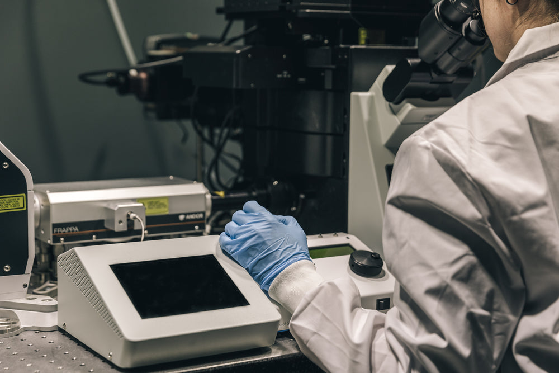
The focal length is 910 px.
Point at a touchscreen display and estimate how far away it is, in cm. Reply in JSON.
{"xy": [178, 286], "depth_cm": 111.1}
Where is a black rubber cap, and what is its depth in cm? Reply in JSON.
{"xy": [365, 263], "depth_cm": 122.7}
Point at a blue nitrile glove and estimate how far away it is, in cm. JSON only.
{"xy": [264, 242], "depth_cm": 116.4}
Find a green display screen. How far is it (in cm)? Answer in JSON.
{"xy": [330, 251], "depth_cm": 131.9}
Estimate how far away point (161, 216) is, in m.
1.381
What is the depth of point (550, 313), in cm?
94.0
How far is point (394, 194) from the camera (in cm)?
98.8
